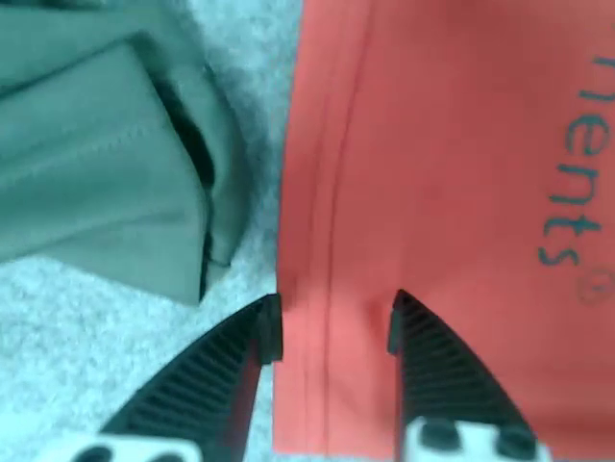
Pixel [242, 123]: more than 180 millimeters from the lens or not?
no
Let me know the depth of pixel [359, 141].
11.7 centimeters
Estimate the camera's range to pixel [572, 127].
11.6 centimeters
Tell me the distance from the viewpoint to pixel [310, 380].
13.8 centimeters
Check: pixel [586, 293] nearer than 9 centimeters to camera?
no
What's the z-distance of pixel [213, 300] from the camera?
14.0 centimeters
